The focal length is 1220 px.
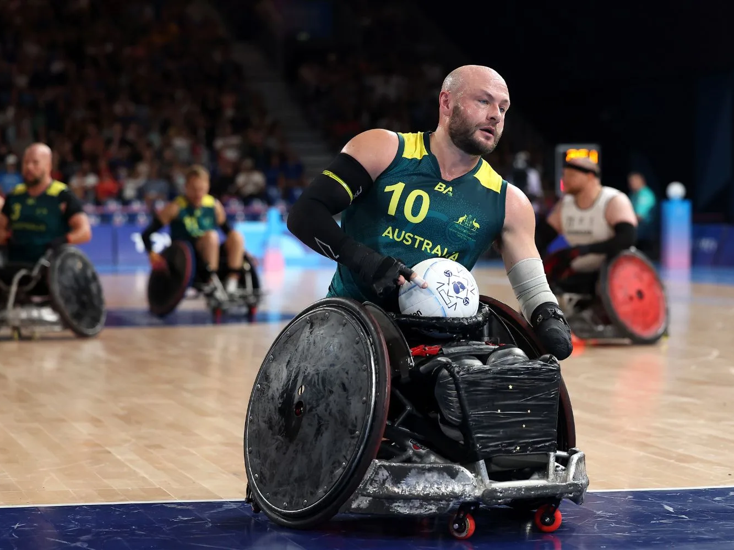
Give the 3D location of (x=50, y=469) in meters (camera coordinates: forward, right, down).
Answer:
(5.32, -1.38, 0.85)

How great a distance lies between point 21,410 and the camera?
277 inches

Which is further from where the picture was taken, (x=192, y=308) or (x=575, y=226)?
(x=192, y=308)

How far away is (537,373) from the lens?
4.09 meters

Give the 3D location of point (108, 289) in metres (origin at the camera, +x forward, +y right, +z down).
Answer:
(17.13, -3.63, 0.20)

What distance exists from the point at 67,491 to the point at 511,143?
81.2 ft

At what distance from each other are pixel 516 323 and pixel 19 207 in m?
7.12

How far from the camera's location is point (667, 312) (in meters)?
10.7

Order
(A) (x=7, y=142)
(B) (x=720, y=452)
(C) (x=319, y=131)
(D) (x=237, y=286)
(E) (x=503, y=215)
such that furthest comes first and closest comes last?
1. (C) (x=319, y=131)
2. (A) (x=7, y=142)
3. (D) (x=237, y=286)
4. (B) (x=720, y=452)
5. (E) (x=503, y=215)

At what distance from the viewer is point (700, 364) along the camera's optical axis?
9.20 metres

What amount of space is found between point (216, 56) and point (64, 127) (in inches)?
213

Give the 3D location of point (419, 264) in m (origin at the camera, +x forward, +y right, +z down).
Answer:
(4.33, 0.19, -0.04)

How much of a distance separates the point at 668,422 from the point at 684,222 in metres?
16.8

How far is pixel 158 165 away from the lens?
2310 centimetres

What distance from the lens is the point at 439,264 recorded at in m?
4.31

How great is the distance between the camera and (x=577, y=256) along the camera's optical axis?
10.5 metres

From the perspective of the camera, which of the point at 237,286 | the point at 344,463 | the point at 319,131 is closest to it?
the point at 344,463

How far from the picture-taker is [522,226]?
464cm

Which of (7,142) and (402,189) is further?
(7,142)

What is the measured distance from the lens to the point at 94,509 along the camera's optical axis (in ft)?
14.7

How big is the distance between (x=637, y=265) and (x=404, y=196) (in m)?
6.36

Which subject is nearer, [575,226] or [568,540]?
[568,540]

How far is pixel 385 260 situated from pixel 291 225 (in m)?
0.42
